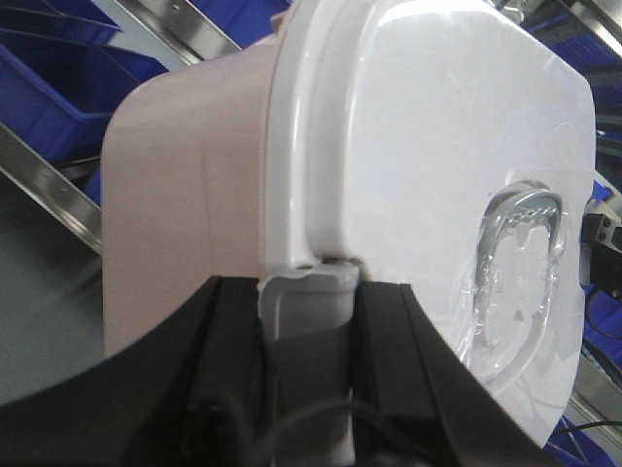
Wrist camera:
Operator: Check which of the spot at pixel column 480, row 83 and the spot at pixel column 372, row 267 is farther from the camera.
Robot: The spot at pixel column 480, row 83.
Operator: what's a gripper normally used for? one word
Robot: Grasping
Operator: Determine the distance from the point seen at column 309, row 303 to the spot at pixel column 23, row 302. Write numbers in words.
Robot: One hundred fourteen centimetres.
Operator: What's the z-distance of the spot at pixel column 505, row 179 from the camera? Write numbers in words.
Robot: Eighteen centimetres.
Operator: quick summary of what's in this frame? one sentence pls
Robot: A close-up of a glossy white and pale pinkish-beige object with dark gripper parts in front of it, and blue and metallic items blurred in the background.
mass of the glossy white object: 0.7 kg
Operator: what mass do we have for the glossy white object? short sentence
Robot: Its mass is 0.7 kg.
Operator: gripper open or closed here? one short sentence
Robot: I can't tell for sure, since the gripper parts are dark and blurry in this view.
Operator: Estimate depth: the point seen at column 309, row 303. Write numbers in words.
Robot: Ten centimetres.
